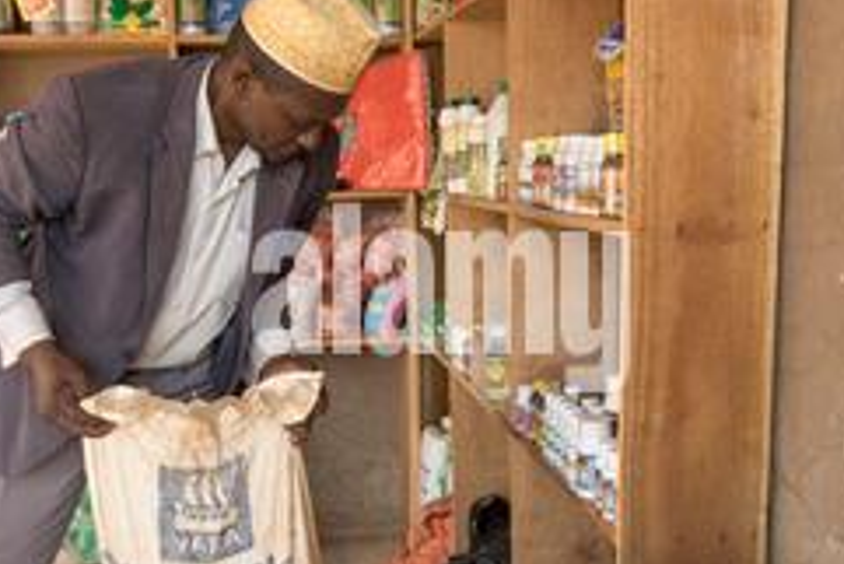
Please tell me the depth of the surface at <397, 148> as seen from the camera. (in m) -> 4.25
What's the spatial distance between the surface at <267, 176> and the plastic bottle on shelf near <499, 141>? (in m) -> 0.66
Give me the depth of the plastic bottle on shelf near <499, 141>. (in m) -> 3.28
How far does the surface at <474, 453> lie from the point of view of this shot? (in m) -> 3.83
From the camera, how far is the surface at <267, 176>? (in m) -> 2.80
